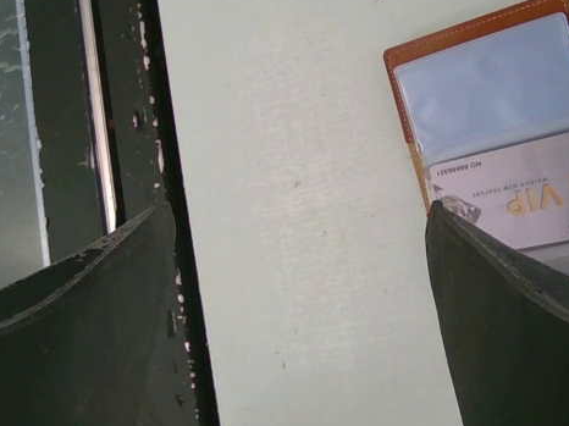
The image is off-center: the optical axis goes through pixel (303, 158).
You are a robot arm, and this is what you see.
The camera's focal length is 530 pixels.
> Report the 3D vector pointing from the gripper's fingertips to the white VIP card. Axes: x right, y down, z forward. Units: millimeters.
(121, 1, 127)
